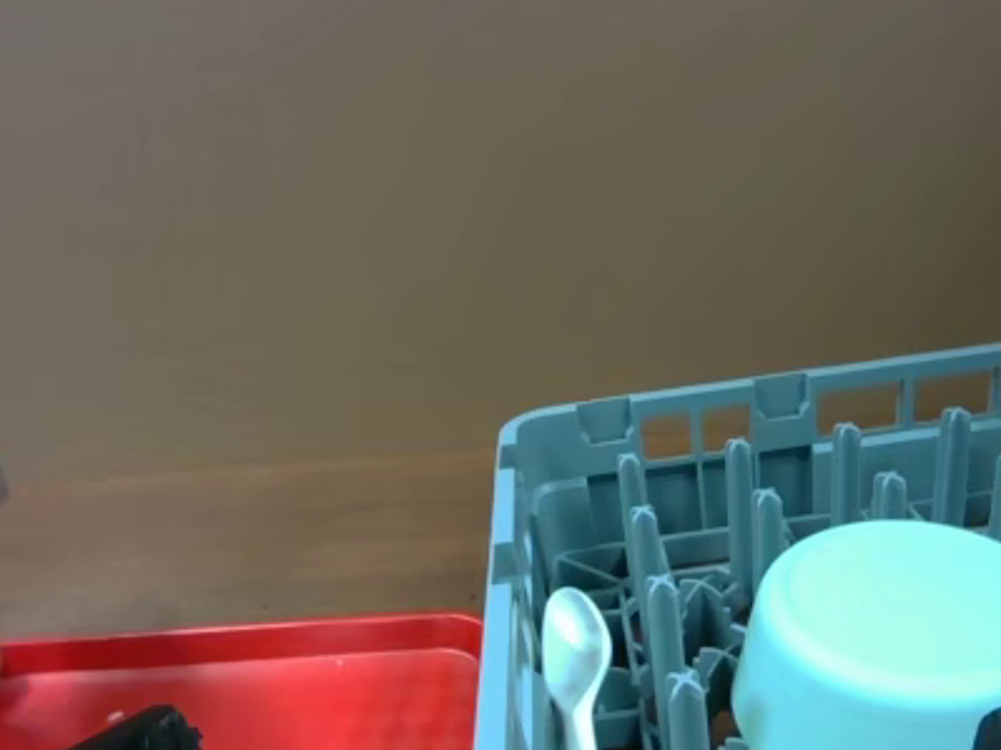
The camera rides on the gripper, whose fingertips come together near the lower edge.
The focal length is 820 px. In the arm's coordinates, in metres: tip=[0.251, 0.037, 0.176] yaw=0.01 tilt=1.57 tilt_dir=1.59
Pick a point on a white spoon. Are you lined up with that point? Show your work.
White spoon: at (575, 638)
Spot straight below the gripper: below the image
Gap right in the image ≈ -0.022 m
Gap up in the image ≈ 0.193 m
Image right, in the arm's axes = (cos(yaw), sin(yaw)) = (cos(0.01), sin(0.01)) = (1.000, 0.010)
Image up, in the arm's axes = (-sin(yaw), cos(yaw)) = (-0.010, 1.000)
Move = gap right × image right + gap up × image up = -0.022 × (1.000, 0.010) + 0.193 × (-0.010, 1.000) = (-0.024, 0.193) m
New position = tip + move = (0.251, 0.037) + (-0.024, 0.193) = (0.227, 0.230) m
Length of the move = √((-0.024)² + 0.193²) = 0.194 m
Lined up (within 0.02 m)? 0.194 ≥ 0.02, so no
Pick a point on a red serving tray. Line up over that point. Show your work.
Red serving tray: at (329, 703)
Spot straight below the gripper: below the image
Gap right in the image ≈ -0.150 m
Gap up in the image ≈ 0.234 m
Image right, in the arm's axes = (cos(yaw), sin(yaw)) = (cos(0.01), sin(0.01)) = (1.000, 0.010)
Image up, in the arm's axes = (-sin(yaw), cos(yaw)) = (-0.010, 1.000)
Move = gap right × image right + gap up × image up = -0.150 × (1.000, 0.010) + 0.234 × (-0.010, 1.000) = (-0.152, 0.233) m
New position = tip + move = (0.251, 0.037) + (-0.152, 0.233) = (0.099, 0.270) m
Length of the move = √((-0.152)² + 0.233²) = 0.278 m
Lined up before the move (within 0.02 m)? 0.278 ≥ 0.02, so no
